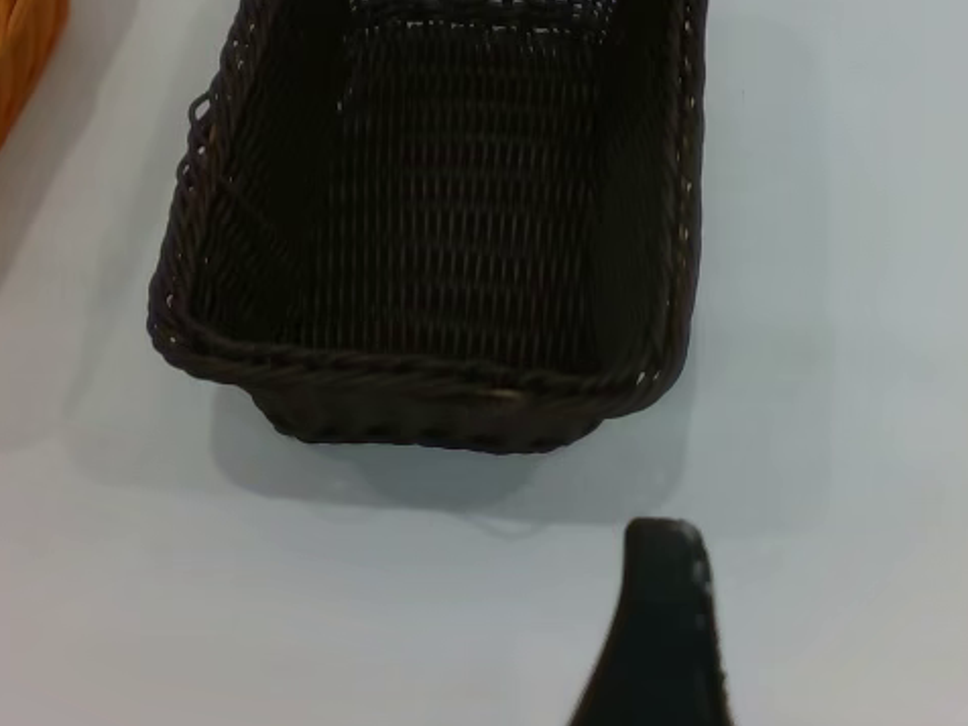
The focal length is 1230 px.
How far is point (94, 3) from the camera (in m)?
0.683
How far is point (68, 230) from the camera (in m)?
0.592
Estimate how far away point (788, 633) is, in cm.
47.0
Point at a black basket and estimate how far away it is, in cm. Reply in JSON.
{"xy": [460, 157], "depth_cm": 60.3}
